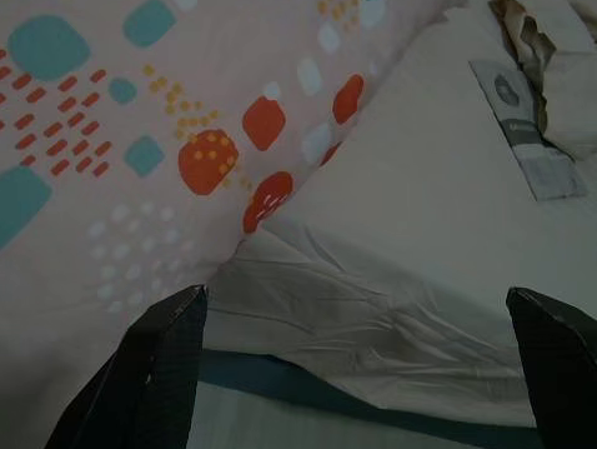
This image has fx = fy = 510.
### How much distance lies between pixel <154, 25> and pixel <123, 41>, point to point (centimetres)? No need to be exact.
About 2 cm.

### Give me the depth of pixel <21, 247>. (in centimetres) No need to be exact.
About 23 cm.

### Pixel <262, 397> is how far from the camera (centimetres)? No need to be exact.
About 80 cm.

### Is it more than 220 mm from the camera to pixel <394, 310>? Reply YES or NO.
YES.

